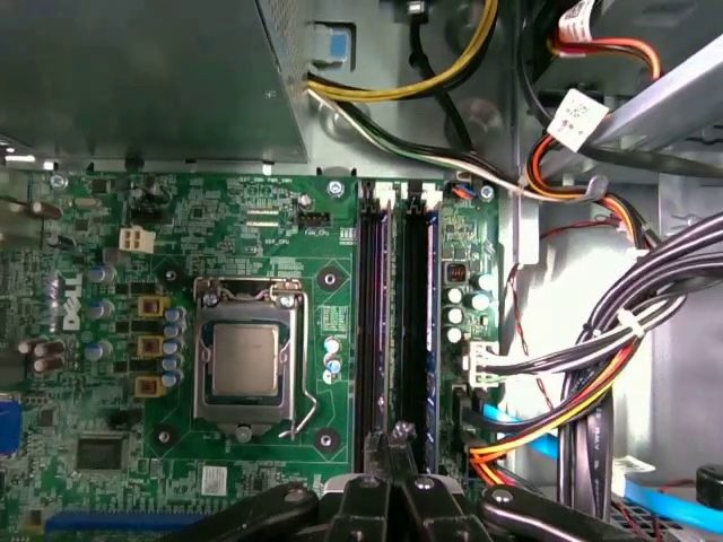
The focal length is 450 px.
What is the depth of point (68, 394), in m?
0.208
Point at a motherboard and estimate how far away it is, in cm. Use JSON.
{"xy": [211, 333], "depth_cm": 20.6}
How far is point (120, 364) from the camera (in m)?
0.208
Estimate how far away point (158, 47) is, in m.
0.123
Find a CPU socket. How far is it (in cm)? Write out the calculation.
Location: (250, 318)
Endpoints: (250, 278), (250, 428)
Span in pixels = 428 - 278 = 150 px
Actual span: about 6.9 cm
Depth = focal length * actual span / span in pixels = 450 * 6.9 / 150 = 20.7 cm
